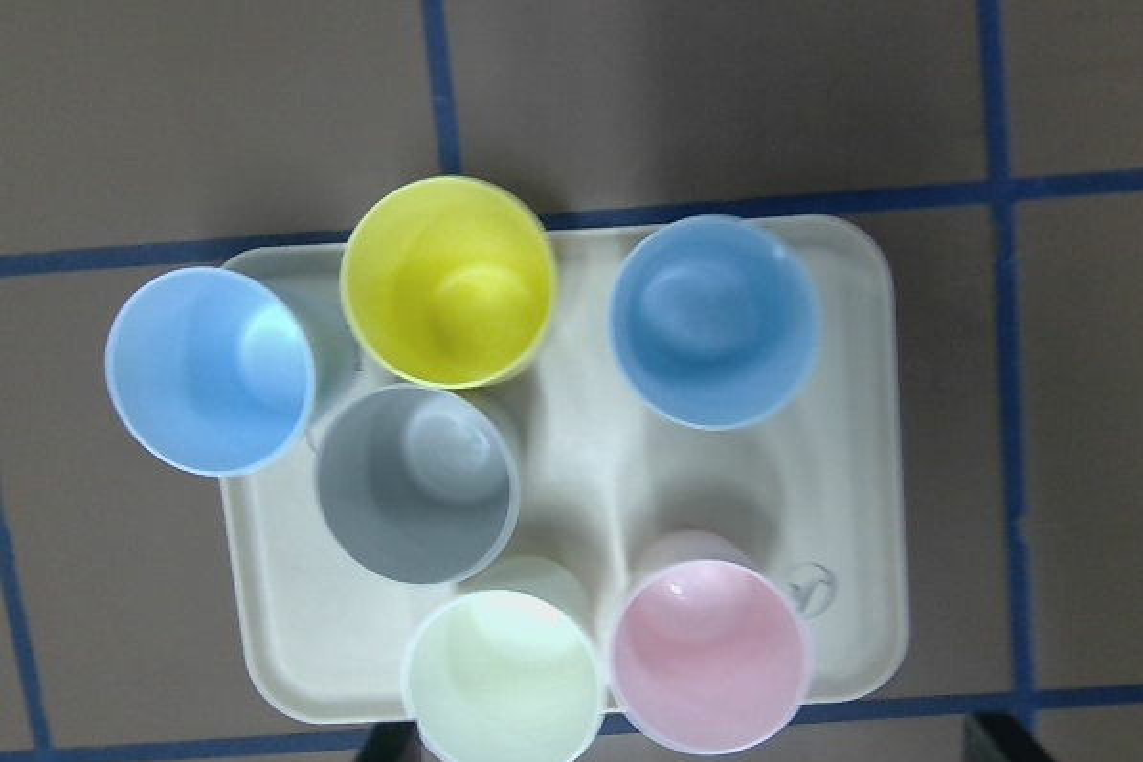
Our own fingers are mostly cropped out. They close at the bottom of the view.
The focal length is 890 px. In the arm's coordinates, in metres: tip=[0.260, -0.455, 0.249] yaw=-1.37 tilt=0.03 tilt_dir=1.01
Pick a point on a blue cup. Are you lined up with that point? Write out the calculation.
Blue cup: at (713, 313)
Where the gripper would land: (662, 493)
Gap right in the image ≈ 0.024 m
Gap up in the image ≈ 0.081 m
Image right, in the arm's axes = (cos(yaw), sin(yaw)) = (cos(-1.37), sin(-1.37)) = (0.199, -0.980)
Image up, in the arm's axes = (-sin(yaw), cos(yaw)) = (0.980, 0.199)
Move = gap right × image right + gap up × image up = 0.024 × (0.199, -0.980) + 0.081 × (0.980, 0.199) = (0.084, -0.007) m
Target = tip + move = (0.260, -0.455) + (0.084, -0.007) = (0.344, -0.462) m
Distance to move = √(0.084² + (-0.007)²) = 0.084 m
Lined up (within 0.02 m)? 0.084 ≥ 0.02, so no
